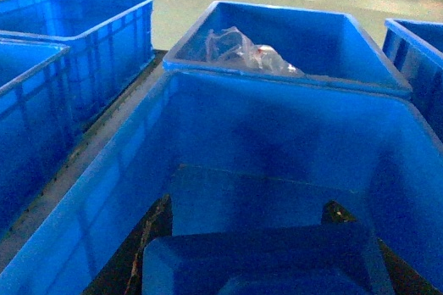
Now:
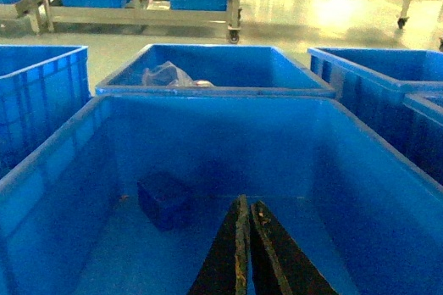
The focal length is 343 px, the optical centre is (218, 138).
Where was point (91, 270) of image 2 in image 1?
hidden
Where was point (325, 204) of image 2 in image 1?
[379, 206]
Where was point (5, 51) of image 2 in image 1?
out of view
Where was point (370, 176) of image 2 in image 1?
[435, 201]
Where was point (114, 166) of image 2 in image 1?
[175, 138]
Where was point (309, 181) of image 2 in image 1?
[365, 178]
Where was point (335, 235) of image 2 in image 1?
[383, 239]
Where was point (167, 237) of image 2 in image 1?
[219, 214]
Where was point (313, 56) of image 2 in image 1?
[390, 30]
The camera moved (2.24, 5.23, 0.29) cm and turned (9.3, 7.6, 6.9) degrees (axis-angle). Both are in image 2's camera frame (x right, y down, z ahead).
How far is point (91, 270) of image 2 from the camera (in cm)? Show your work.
Same point in image 1: hidden, so can't triangulate
Depth ≈ 37.7 cm
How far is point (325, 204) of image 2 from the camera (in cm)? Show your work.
Same point in image 1: (379, 206)
Lens distortion: small
Corrected for the turn = (379, 206) rotated by (-9.3, -7.6, -6.9) degrees = (342, 244)
Parallax in y = 244 - 204 = 40 px
Pixels from centre = 244 - 138 = 106 px
Depth = (focal length × move down - pixels from centre × move ahead) / parallax = (343 × 5.23 - 106 × 0.29) / 40 = (1793.89 - 30.74) / 40 = 1763.15 / 40 = 44.1 cm
